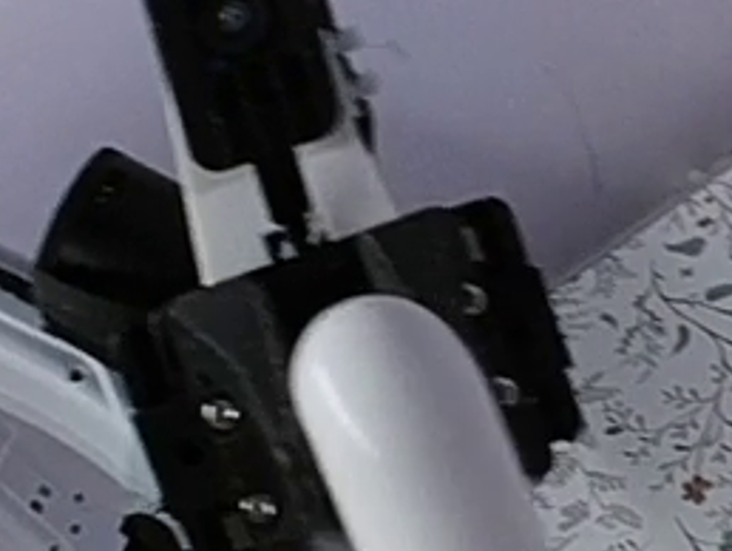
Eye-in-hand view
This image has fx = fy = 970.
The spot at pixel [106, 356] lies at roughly 30.2 cm from the camera.
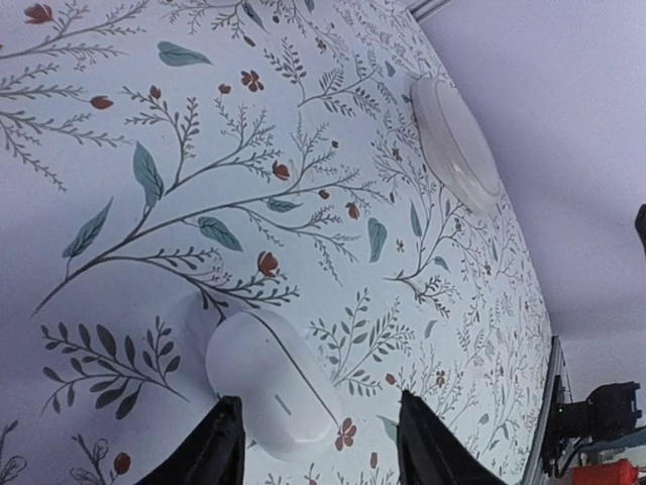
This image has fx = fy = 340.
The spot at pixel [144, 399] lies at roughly 10.0 cm from the camera.
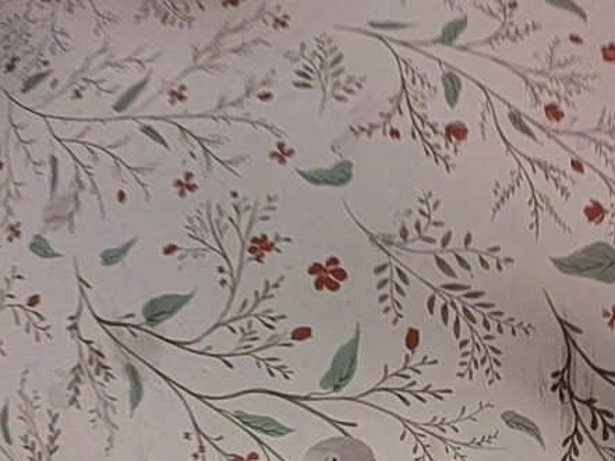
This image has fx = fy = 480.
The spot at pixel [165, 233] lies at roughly 24.3 cm from the camera.
